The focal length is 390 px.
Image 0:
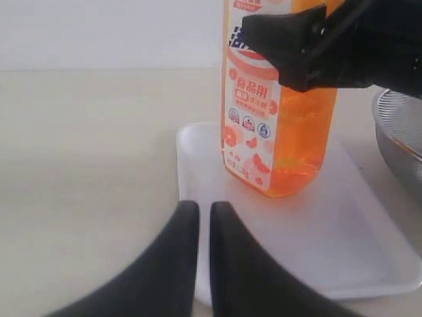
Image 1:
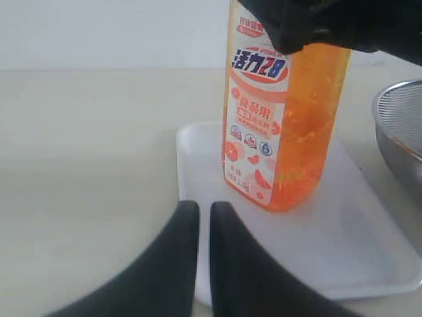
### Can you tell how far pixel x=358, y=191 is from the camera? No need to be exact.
about 0.41 meters

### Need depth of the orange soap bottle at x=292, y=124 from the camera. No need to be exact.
about 0.32 meters

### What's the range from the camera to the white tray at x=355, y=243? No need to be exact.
about 0.36 meters

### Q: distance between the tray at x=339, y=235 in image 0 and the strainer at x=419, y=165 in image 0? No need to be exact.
about 0.09 meters

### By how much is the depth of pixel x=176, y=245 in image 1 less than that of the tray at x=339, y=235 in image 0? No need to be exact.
0.28 meters

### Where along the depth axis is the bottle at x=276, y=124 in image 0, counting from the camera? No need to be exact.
about 0.32 meters

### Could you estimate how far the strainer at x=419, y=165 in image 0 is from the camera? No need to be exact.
about 0.34 meters

